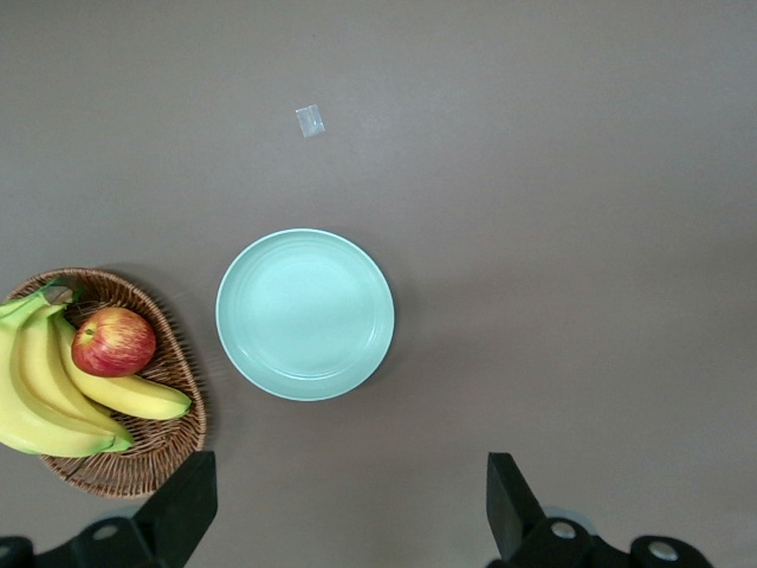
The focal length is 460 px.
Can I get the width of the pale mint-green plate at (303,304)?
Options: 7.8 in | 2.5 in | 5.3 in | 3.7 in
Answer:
7.8 in
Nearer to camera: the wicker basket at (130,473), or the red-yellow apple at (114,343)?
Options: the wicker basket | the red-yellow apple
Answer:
the red-yellow apple
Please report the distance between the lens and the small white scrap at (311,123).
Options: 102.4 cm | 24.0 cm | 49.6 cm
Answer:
49.6 cm
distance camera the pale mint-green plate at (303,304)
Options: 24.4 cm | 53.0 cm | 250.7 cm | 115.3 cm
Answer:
53.0 cm
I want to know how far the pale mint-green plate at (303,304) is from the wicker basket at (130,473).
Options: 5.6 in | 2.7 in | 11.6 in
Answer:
11.6 in
